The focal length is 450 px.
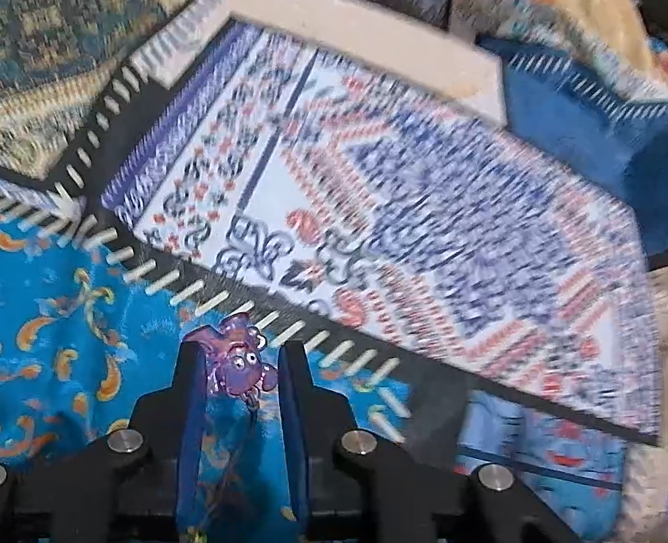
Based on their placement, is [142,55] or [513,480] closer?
[513,480]

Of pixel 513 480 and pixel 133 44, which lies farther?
pixel 133 44

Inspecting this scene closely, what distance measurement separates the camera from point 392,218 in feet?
0.671

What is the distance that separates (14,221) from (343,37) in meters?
0.225

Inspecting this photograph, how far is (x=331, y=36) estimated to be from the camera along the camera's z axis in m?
0.261

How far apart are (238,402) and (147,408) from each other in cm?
6.3

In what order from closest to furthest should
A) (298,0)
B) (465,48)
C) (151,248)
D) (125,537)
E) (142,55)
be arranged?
1. (125,537)
2. (151,248)
3. (142,55)
4. (298,0)
5. (465,48)

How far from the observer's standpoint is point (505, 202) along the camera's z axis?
0.777 ft

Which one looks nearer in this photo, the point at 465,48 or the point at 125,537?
the point at 125,537

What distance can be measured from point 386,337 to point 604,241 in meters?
0.183

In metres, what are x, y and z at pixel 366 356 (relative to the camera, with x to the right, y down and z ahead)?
(0.013, 0.032, 0.170)

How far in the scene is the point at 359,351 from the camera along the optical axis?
170 millimetres

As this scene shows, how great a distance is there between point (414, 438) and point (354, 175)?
0.120m

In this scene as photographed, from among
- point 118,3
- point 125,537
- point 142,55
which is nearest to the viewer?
point 125,537

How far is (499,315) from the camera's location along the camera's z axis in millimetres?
199

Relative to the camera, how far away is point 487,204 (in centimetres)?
23.1

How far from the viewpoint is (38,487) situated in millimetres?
58

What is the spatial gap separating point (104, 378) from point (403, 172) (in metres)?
0.165

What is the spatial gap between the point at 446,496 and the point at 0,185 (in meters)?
0.196

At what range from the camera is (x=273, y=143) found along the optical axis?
20.3 cm

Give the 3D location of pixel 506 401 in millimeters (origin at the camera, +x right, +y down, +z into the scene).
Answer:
(77, 56, 181)

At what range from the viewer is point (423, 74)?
0.271 metres

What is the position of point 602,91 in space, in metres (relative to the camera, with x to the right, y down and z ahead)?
(0.294, -0.177, 0.385)
